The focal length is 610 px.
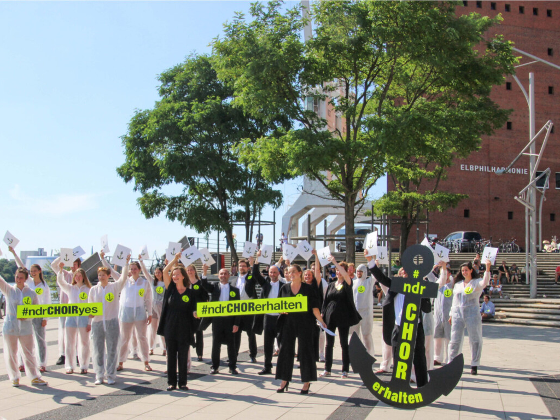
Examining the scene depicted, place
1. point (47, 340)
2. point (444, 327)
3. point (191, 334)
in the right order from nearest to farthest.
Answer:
point (191, 334) → point (444, 327) → point (47, 340)

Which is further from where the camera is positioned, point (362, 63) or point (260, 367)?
point (362, 63)

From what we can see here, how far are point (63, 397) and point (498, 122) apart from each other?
64.8 ft

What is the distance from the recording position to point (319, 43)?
20261 millimetres

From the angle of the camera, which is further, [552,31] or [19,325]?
[552,31]

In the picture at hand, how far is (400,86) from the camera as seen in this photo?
22370 millimetres

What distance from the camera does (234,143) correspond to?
81.9ft

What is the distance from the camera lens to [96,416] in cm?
705

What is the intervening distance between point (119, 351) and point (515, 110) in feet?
146

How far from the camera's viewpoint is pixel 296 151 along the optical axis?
63.4 ft

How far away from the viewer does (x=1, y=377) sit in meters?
9.73

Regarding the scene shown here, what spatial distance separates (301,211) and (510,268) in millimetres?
12876

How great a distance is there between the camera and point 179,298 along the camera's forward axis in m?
9.00

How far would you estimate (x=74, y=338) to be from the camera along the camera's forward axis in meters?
10.2

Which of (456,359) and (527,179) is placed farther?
(527,179)

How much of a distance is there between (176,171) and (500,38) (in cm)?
1410

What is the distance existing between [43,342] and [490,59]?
16.6m

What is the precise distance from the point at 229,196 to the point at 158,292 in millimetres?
16909

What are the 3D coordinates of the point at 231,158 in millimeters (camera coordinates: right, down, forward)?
(-2285, -2383, 28249)

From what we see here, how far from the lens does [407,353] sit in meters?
6.32

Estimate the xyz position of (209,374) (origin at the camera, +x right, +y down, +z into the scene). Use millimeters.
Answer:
(-1185, 2754, 10118)

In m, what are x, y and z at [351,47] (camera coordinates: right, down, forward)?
(2.28, -5.23, 19.68)

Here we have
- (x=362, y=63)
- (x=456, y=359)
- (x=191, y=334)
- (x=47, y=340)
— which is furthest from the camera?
(x=362, y=63)
